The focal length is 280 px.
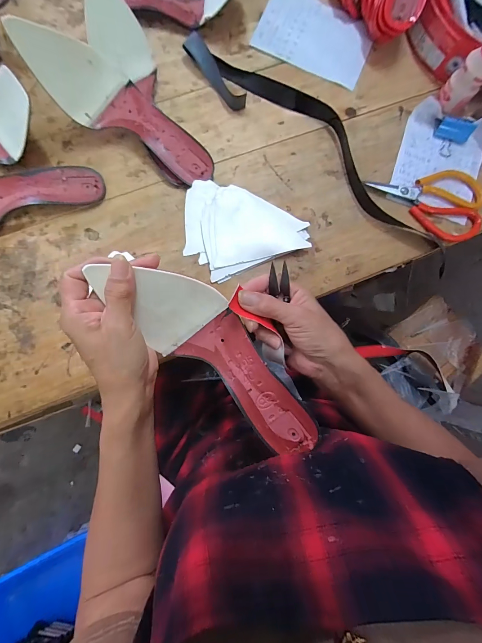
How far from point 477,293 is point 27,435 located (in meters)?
1.513

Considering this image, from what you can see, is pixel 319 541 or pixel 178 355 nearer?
pixel 319 541

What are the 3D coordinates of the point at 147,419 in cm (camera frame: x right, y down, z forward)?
(-8.9, 9.3, 27.2)

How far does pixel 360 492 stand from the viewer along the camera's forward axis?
216 mm

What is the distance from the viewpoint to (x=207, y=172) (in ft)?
1.341

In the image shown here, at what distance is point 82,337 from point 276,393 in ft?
0.590

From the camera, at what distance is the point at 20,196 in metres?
0.385

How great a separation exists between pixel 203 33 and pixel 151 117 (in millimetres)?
183

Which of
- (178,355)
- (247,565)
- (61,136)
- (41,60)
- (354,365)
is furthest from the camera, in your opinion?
(61,136)

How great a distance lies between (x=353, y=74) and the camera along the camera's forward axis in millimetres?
452

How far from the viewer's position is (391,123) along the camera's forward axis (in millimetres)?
456

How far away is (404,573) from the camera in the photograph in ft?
0.549

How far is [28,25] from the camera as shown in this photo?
31.5cm

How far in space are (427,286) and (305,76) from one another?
74.5 centimetres

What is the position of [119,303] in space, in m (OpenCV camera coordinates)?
(-0.100, -0.015, 0.235)

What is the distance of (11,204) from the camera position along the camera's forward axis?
39.0 cm

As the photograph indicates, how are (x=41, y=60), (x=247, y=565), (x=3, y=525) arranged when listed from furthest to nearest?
(x=3, y=525), (x=41, y=60), (x=247, y=565)

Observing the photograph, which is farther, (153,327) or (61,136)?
(61,136)

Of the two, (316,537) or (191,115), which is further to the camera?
(191,115)

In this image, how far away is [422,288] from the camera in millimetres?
932

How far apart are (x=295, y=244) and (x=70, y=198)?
322mm

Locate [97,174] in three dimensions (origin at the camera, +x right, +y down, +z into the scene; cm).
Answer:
(-20.4, -20.9, 40.4)

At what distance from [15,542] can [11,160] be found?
121.0cm
